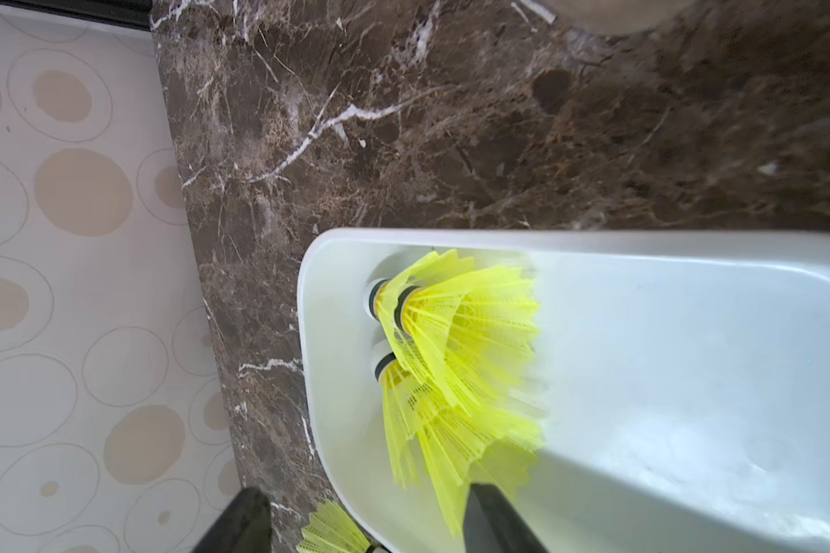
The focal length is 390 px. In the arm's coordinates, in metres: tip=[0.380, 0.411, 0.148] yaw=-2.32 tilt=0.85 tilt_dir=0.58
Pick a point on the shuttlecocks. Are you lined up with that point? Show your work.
Shuttlecocks: pixel (463, 331)
Spot straight below the gripper: (579, 347)
Error right in the image ~ -0.049 m
Error up in the image ~ -0.003 m
Image right, in the arm's axes = (cos(yaw), sin(yaw)) = (cos(-2.32), sin(-2.32)) = (-0.681, -0.732)
Image up, in the arm's axes = (-sin(yaw), cos(yaw)) = (0.732, -0.681)
Move = error right * image right + error up * image up = -0.049 * (-0.681, -0.732) + (-0.003) * (0.732, -0.681) = (0.031, 0.038) m
Goal = tip + move = (0.380, 0.411) + (0.031, 0.038) = (0.411, 0.449) m
Distance to move = sqrt(0.031**2 + 0.038**2) = 0.049 m
Lined up (within 0.02 m)? 0.049 >= 0.02, so no
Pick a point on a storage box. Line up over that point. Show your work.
Storage box: pixel (714, 360)
Spot straight below the gripper: (579, 347)
Error right in the image ~ 0.046 m
Error up in the image ~ 0.010 m (as if seen from straight overhead; perspective puts the point's pixel below the landing spot)
Image right, in the arm's axes = (cos(yaw), sin(yaw)) = (cos(-2.32), sin(-2.32)) = (-0.681, -0.732)
Image up, in the arm's axes = (-sin(yaw), cos(yaw)) = (0.732, -0.681)
Move = error right * image right + error up * image up = 0.046 * (-0.681, -0.732) + 0.010 * (0.732, -0.681) = (-0.024, -0.040) m
Goal = tip + move = (0.380, 0.411) + (-0.024, -0.040) = (0.356, 0.371) m
Distance to move = sqrt((-0.024)**2 + (-0.040)**2) = 0.047 m
Lined up before moving (within 0.02 m)? 0.047 >= 0.02, so no
